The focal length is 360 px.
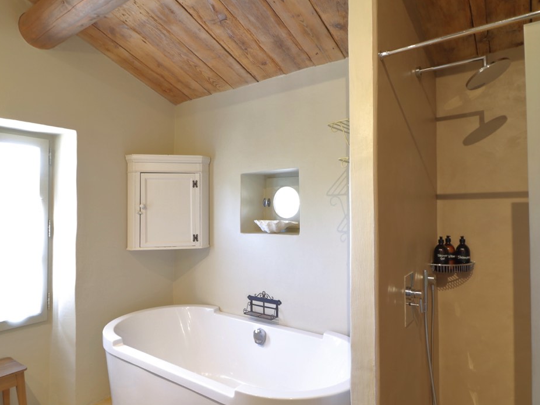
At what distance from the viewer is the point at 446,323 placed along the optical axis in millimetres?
2226

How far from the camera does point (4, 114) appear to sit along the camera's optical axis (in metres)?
2.42

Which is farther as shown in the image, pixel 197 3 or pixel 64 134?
pixel 64 134

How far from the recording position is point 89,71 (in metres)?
2.85

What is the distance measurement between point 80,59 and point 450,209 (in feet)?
9.45

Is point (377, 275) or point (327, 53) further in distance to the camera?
point (327, 53)

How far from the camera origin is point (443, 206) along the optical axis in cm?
226

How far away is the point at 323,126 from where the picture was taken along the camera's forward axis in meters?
2.48

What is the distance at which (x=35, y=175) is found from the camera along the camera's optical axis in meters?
2.82

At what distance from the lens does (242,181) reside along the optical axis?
2945mm

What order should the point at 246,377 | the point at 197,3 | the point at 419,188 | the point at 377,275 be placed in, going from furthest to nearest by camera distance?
the point at 246,377 → the point at 197,3 → the point at 419,188 → the point at 377,275

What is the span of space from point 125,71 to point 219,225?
59.4 inches

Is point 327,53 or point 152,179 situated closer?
point 327,53

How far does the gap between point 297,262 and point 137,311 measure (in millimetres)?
1459

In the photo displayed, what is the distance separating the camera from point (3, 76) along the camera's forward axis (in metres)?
2.42

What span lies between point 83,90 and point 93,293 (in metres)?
1.57

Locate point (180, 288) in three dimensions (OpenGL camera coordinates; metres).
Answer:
(-0.84, -0.81, -3.38)

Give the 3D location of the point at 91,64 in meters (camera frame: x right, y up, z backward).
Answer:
(-1.38, 1.07, -2.86)

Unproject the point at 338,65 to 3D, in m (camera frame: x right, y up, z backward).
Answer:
(0.46, 0.92, -2.41)

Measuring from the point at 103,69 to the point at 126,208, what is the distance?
1132 mm

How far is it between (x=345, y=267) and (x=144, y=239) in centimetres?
168

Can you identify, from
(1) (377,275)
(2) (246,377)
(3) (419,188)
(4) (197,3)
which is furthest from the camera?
(2) (246,377)

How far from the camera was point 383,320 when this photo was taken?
131 centimetres
